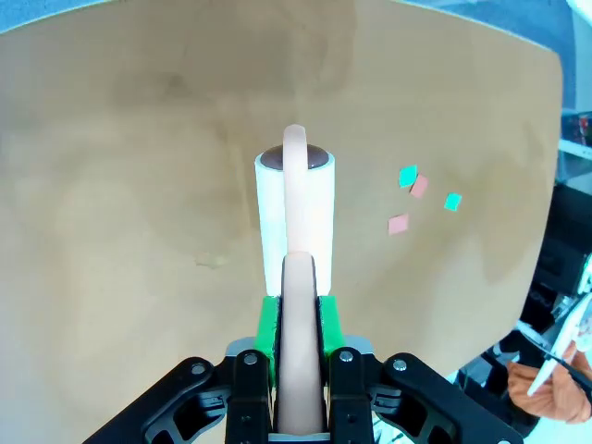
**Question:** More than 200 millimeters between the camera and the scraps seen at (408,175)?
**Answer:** Yes.

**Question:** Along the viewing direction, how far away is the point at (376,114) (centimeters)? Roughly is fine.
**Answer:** Approximately 29 centimeters.

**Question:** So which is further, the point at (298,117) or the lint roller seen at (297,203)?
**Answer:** The point at (298,117).

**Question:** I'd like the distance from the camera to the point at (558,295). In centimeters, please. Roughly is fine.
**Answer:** Approximately 185 centimeters.

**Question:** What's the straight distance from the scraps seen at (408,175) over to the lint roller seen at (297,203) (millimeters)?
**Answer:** Approximately 207 millimeters.

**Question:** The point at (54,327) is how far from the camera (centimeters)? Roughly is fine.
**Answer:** Approximately 23 centimeters.

